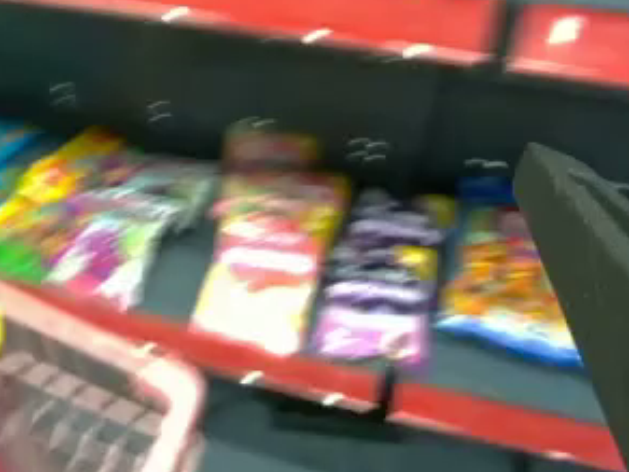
Give me the depth of the spot at column 431, row 231. Use a full sentence.
Answer: Along the camera's viewing axis, the spot at column 431, row 231 is 86.2 cm out.
Estimate the distance between the camera and the spot at column 306, row 130. Use a full sentence.
Answer: The distance from the camera to the spot at column 306, row 130 is 91.2 cm.
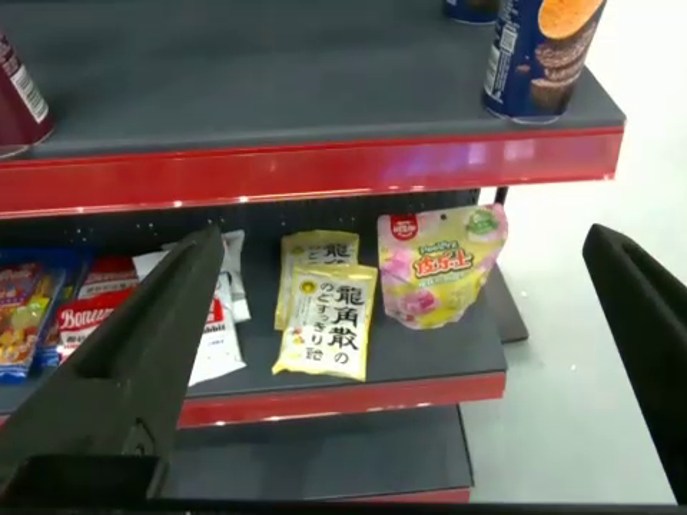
Give me the depth of the spot at column 268, row 434. Use a full sentence.
Answer: Along the camera's viewing axis, the spot at column 268, row 434 is 103.7 cm out.
Estimate the distance between the camera and the spot at column 169, row 136. Use a full sentence.
Answer: The distance from the camera to the spot at column 169, row 136 is 33.8 cm.
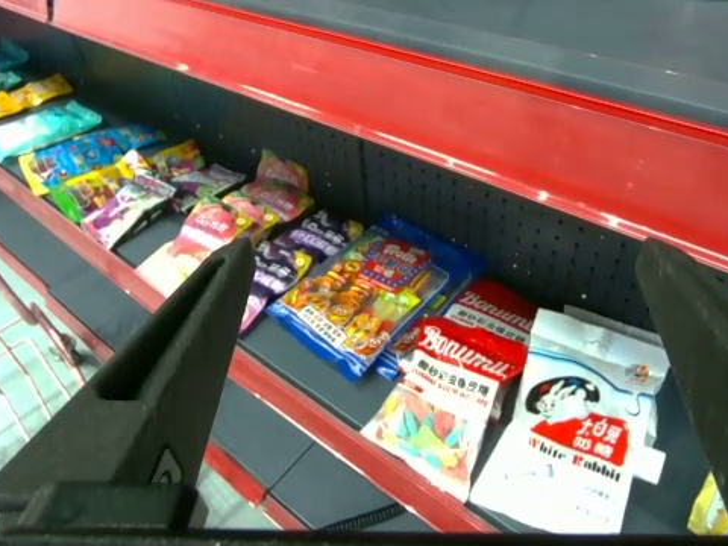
Give me the depth of the spot at column 369, row 112. Use a full sentence.
Answer: Along the camera's viewing axis, the spot at column 369, row 112 is 22.1 cm out.
Estimate the distance between the camera and the spot at column 449, row 372. Use a full sentence.
Answer: The distance from the camera to the spot at column 449, row 372 is 52.7 cm.
